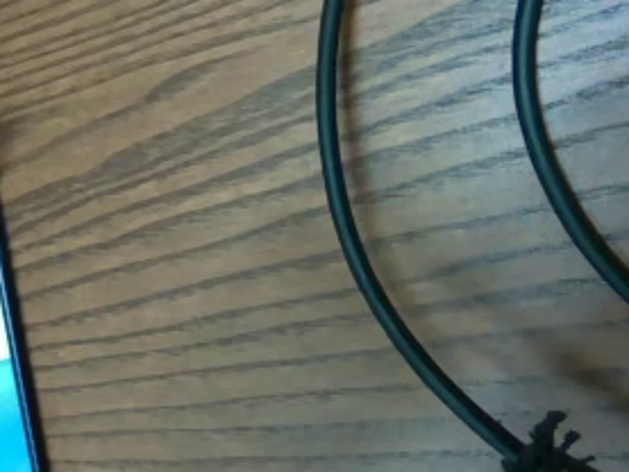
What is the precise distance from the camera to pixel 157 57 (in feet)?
0.664

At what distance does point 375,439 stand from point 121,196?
96 mm

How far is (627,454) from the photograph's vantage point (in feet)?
0.571

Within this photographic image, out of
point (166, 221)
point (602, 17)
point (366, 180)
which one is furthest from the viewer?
point (166, 221)

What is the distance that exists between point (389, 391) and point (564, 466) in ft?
0.324

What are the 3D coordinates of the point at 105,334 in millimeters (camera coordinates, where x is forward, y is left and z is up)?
(219, 64, -30)

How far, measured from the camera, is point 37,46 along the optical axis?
21.7 centimetres

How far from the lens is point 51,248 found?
224mm

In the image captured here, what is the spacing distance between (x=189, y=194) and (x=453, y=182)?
70 millimetres

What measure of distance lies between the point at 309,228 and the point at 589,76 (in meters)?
0.070

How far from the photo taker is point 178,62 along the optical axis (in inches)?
7.89

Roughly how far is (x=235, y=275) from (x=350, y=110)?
0.177 feet

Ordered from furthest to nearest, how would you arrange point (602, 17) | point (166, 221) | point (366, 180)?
point (166, 221) → point (366, 180) → point (602, 17)

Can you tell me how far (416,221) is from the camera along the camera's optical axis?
183mm

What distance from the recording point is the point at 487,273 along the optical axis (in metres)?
0.179

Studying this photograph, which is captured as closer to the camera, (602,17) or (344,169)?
(602,17)

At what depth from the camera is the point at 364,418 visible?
0.194 meters

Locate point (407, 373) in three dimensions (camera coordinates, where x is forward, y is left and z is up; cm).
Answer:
(18.8, -2.1, -3.3)

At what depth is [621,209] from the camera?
0.553 ft

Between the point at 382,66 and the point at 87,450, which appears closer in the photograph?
the point at 382,66

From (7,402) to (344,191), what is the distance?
13.1 cm

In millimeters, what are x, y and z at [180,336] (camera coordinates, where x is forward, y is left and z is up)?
(210, 39, -29)

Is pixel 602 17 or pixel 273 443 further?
pixel 273 443
